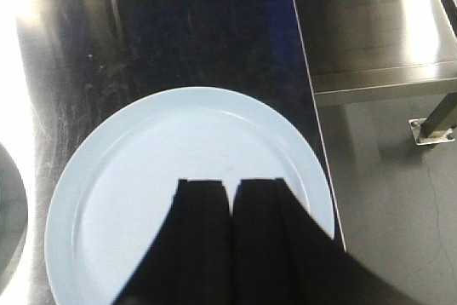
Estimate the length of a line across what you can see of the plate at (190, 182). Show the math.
Actual span ≈ 18.5 cm
Endpoints: (46, 229), (307, 144)
Span in the image = √((307 − 46)² + (229 − 144)²) = 274 px
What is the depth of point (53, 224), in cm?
28.3
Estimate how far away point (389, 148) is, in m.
1.075
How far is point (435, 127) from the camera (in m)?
0.975
